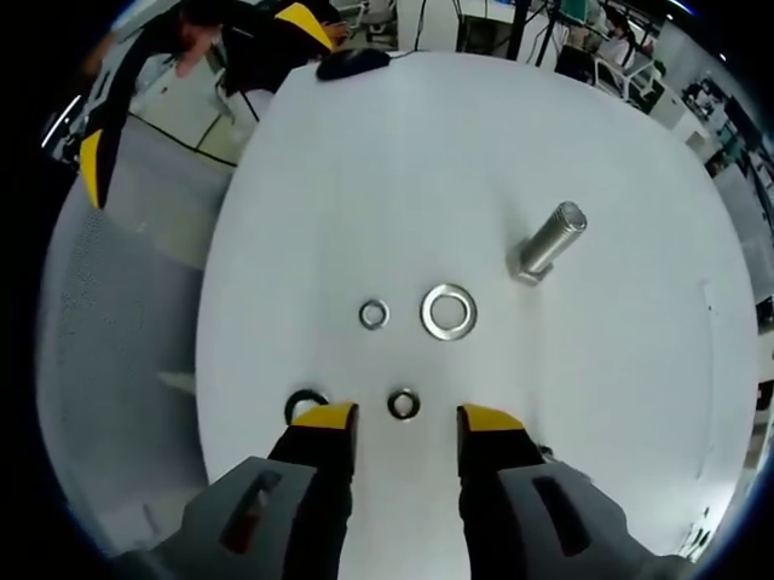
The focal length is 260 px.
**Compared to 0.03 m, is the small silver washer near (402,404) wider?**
nope

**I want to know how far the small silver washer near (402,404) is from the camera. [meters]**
0.143

